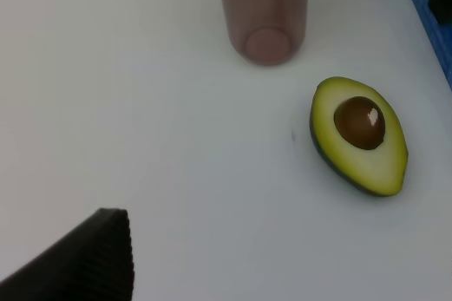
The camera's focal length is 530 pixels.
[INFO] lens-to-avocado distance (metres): 0.359
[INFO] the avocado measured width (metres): 0.086
